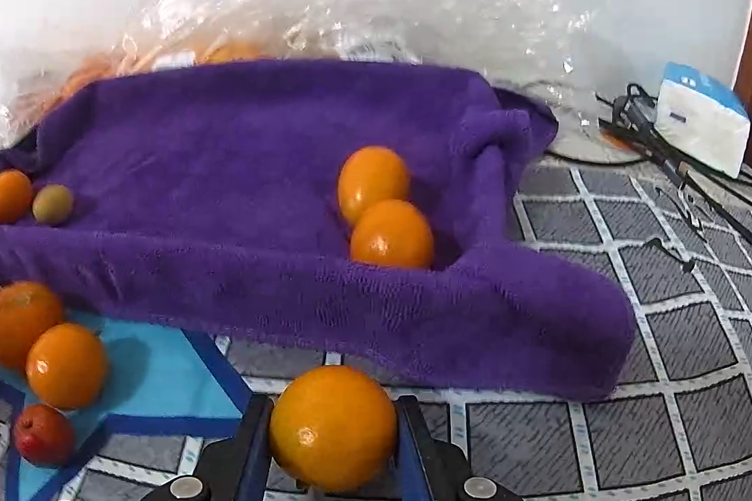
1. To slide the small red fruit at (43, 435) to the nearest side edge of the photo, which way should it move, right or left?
Left.
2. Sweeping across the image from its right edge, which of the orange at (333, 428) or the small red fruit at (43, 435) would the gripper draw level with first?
The orange.
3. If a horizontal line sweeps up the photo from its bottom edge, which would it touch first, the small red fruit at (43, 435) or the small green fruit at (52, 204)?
The small red fruit.
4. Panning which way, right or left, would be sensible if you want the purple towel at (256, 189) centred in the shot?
Left.
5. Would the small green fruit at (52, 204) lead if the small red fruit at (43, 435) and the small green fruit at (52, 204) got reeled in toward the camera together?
No.
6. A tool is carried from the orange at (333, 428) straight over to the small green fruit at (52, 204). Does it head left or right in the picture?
Left.
